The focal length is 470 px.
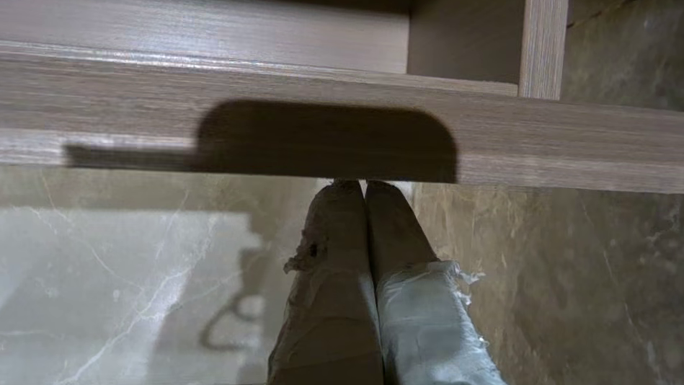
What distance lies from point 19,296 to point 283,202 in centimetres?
30.0

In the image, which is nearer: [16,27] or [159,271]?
[16,27]

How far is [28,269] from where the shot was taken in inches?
18.64

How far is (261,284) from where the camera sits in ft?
1.744

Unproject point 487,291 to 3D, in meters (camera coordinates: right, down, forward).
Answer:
(0.127, 0.087, 0.407)

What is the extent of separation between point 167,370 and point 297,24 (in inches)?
16.52

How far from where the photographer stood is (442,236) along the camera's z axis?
1.656ft

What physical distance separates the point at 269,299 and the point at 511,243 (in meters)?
0.284

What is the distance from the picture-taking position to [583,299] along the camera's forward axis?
0.297 meters

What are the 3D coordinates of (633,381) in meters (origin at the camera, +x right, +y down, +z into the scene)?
(0.162, 0.105, 0.256)

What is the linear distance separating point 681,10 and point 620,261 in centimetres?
13.5

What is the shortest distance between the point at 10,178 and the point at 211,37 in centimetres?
35.4

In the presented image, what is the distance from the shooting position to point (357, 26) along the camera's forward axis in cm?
28.2

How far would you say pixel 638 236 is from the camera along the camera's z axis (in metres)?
0.261

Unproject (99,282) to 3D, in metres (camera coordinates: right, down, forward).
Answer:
(-0.264, 0.099, 0.490)

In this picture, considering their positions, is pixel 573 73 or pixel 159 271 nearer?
pixel 573 73

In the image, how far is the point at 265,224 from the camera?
531 millimetres

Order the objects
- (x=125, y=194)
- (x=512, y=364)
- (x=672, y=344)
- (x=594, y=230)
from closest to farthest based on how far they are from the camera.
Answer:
(x=672, y=344), (x=594, y=230), (x=512, y=364), (x=125, y=194)

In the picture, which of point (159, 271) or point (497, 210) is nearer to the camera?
point (497, 210)

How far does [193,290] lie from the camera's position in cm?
51.4

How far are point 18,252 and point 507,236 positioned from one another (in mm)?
485

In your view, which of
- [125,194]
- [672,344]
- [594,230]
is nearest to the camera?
[672,344]

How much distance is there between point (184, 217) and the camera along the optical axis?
0.510 meters
